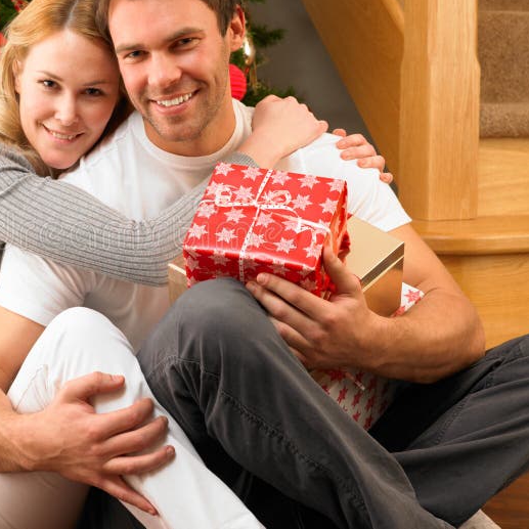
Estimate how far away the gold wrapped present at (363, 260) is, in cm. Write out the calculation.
Edges: (169, 266), (402, 285)
True size ~ 30.3 cm
Size in the image = sqrt((402 - 169)**2 + (285 - 266)**2) = 234 px
Focal length ~ 1010 px
Depth = focal length * true size / size in the image = 1010 * 30.3 / 234 = 130.8 cm
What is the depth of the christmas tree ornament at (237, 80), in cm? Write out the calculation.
Edges: (235, 65), (239, 100)
True size ~ 7.8 cm
Size in the image = sqrt((239 - 235)**2 + (100 - 65)**2) = 35 px
Depth = focal length * true size / size in the image = 1010 * 7.8 / 35 = 225.1 cm
